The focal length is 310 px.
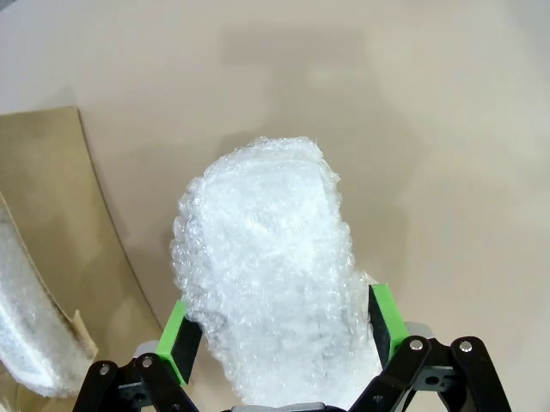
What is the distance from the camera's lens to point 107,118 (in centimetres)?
16.6

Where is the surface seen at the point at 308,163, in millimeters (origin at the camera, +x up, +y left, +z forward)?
(17, -11, 110)

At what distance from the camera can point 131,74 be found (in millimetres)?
158

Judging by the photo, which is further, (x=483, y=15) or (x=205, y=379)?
(x=205, y=379)

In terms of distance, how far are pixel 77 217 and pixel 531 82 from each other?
29.8cm

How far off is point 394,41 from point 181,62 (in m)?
0.12

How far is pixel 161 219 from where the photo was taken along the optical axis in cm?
18.7

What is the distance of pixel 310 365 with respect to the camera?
11.3 cm

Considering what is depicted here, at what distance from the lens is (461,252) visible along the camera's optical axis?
0.19 m

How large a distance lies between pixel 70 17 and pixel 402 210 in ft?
0.82

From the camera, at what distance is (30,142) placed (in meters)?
0.12

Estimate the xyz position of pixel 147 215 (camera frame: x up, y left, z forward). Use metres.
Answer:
(-0.003, 0.082, 0.186)

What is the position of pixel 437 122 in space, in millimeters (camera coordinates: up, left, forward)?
(52, -94, 162)

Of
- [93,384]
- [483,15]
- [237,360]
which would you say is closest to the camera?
[93,384]

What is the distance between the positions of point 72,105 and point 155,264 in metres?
0.12

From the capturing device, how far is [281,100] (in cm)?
16.2

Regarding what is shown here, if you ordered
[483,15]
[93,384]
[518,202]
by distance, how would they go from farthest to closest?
[518,202]
[483,15]
[93,384]

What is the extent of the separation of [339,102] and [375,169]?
0.143ft

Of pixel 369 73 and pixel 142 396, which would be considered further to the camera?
pixel 369 73

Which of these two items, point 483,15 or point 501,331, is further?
point 501,331

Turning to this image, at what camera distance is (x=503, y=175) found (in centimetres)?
17.0

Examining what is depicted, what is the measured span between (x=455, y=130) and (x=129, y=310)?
234 mm

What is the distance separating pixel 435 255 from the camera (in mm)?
190
